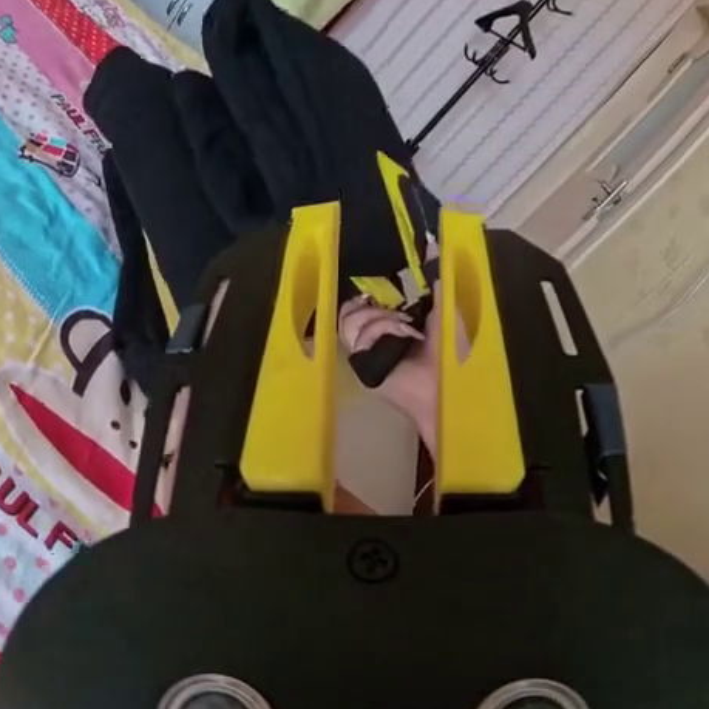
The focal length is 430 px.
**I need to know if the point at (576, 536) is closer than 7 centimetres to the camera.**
yes

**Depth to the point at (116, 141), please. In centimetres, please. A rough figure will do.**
42 centimetres

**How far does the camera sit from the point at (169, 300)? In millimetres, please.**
416 millimetres

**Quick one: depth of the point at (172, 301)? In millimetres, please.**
411 millimetres

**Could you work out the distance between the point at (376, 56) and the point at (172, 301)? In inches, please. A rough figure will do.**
74 inches

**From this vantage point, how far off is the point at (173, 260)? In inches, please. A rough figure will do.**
15 inches

